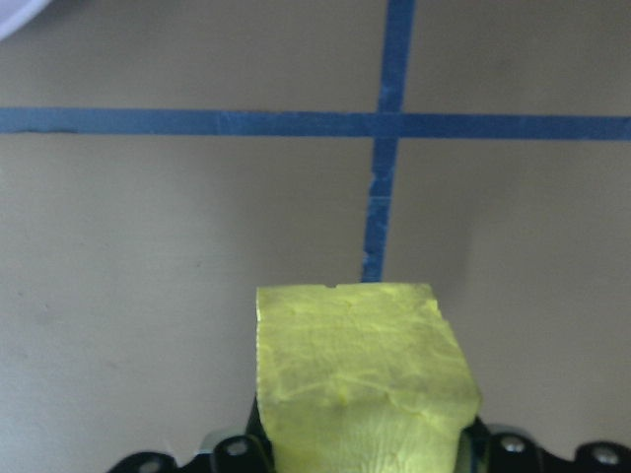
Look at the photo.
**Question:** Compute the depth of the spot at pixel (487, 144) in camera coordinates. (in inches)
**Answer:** 7.3 inches

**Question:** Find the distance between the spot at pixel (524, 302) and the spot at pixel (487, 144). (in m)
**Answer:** 0.084 metres

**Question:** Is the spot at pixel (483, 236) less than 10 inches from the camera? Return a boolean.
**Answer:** true

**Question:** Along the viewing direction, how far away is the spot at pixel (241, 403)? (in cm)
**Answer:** 24.4 centimetres

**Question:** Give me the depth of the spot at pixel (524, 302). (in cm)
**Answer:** 22.2 centimetres

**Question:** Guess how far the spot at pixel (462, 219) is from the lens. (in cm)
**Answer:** 20.1 centimetres

